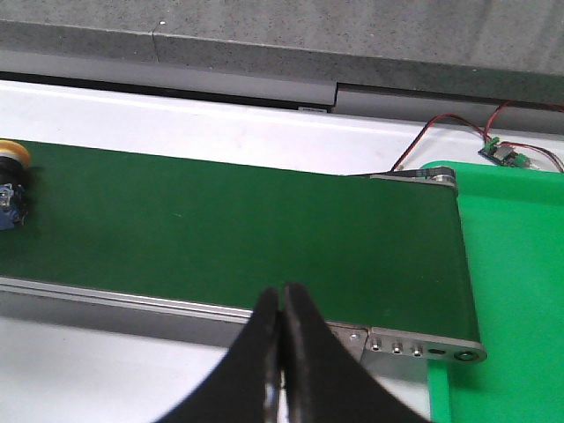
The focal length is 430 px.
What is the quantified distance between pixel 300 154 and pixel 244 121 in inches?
3.67

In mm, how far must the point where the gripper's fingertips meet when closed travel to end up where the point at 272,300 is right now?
18

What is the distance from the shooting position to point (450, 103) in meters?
0.546

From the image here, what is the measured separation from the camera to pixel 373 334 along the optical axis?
30.0cm

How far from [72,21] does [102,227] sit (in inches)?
13.06

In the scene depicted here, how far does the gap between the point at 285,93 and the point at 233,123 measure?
8.3 centimetres

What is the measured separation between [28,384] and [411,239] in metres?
0.321

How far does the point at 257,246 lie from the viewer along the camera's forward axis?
0.347m

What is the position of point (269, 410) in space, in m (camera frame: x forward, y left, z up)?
(0.063, 0.001, -0.030)

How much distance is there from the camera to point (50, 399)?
1.086 feet

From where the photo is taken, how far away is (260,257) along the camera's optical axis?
34.0cm

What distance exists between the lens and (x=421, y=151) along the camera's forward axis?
52.8cm

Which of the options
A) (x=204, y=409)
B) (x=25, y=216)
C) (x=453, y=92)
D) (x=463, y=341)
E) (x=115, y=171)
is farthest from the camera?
(x=453, y=92)

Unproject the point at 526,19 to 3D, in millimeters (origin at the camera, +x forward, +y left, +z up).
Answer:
(564, -319, 234)

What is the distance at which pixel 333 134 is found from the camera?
0.547 m

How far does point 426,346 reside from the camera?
0.982 ft

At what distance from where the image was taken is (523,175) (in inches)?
18.11

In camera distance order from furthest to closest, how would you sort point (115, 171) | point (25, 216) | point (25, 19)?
point (25, 19), point (115, 171), point (25, 216)

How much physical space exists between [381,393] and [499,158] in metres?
0.510

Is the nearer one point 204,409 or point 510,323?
point 204,409

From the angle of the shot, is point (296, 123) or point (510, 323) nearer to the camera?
point (510, 323)

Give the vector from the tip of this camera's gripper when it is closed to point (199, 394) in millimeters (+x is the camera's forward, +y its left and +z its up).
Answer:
(-49, 15, 2)

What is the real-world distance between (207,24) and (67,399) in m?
0.430

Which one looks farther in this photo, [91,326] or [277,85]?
[277,85]

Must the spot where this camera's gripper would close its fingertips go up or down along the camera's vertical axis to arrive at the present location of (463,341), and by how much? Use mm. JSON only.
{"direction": "down", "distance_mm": 62}

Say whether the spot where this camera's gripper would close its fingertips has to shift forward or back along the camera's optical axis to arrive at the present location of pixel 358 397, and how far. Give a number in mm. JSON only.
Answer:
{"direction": "back", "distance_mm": 51}

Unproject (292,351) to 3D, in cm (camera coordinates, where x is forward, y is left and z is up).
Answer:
(8.6, -0.3, -3.0)
